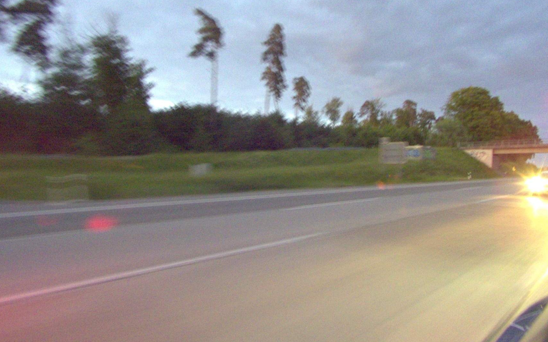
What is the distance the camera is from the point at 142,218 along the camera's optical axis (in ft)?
30.8

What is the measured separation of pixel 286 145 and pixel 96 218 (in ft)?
185

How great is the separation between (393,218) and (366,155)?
5467cm

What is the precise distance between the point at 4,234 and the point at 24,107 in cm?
4364

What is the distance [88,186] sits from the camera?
16.8 metres

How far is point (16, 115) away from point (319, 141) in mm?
58979

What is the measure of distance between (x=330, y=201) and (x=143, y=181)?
437 inches

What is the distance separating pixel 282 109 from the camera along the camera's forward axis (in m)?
76.3

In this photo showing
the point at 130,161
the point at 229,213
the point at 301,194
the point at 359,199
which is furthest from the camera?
the point at 130,161

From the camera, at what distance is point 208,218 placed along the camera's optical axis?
938cm

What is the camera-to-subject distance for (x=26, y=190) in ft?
46.9

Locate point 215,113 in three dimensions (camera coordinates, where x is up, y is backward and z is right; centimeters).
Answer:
(1097, -6335, -1176)

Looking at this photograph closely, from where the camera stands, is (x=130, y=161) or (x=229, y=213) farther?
(x=130, y=161)

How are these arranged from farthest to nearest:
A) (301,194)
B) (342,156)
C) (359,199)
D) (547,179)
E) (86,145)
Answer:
(342,156) → (86,145) → (547,179) → (301,194) → (359,199)

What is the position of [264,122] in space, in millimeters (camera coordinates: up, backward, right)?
(8576, -58294, -1815)

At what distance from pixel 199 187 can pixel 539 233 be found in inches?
590

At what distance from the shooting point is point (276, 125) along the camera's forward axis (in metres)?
73.4

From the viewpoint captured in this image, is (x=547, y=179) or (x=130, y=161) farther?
(x=130, y=161)

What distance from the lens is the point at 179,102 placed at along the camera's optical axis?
5591 cm

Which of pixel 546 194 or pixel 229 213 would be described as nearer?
pixel 229 213

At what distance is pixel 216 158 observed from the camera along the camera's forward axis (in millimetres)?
39291

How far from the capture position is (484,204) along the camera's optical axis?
13733mm

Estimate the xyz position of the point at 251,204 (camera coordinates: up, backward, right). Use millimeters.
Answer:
(-1318, -12903, -930)
